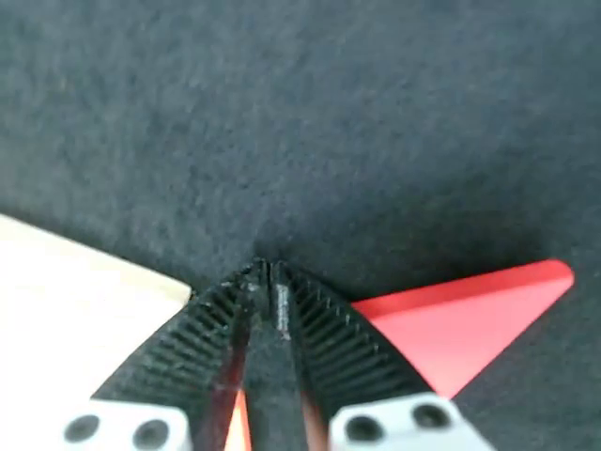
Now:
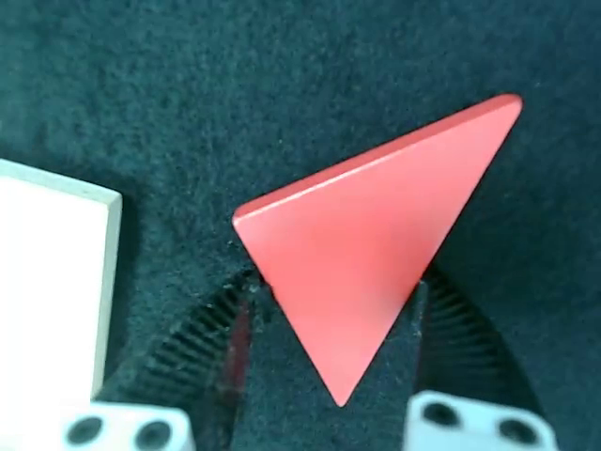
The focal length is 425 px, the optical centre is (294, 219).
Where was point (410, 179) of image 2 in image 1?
[454, 313]
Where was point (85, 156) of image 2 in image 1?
[166, 253]
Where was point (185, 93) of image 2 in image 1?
[265, 216]
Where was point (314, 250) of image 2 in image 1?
hidden
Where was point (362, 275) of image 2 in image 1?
hidden
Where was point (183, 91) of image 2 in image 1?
[264, 214]
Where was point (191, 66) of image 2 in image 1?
[275, 196]
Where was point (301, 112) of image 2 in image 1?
[365, 242]
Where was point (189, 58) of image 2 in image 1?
[274, 191]
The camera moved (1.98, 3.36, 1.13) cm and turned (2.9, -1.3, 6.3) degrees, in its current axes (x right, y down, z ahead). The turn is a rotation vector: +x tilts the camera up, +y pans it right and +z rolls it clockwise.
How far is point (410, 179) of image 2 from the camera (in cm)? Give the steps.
In image 1: (454, 313)
Lens distortion: small
Corrected for the turn = (454, 313) rotated by (-2.9, 1.3, -6.3) degrees = (478, 318)
Shift in y = 318 - 179 = 139 px
Pixels from centre = 318 - 219 = 99 px
Depth = (focal length * move down - pixels from centre * move ahead) / shift = (425 * 3.36 - 99 * 1.13) / 139 = (1428 - 111.87) / 139 = 1316.13 / 139 = 9.5 cm
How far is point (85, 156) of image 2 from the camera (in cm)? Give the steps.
In image 1: (166, 253)
Lens distortion: small
Corrected for the turn = (166, 253) rotated by (-2.9, 1.3, -6.3) degrees = (181, 288)
Shift in y = 288 - 156 = 132 px
Pixels from centre = 288 - 219 = 69 px
Depth = (focal length * move down - pixels from centre * move ahead) / shift = (425 * 3.36 - 69 * 1.13) / 132 = (1428 - 77.97) / 132 = 1350.03 / 132 = 10.2 cm
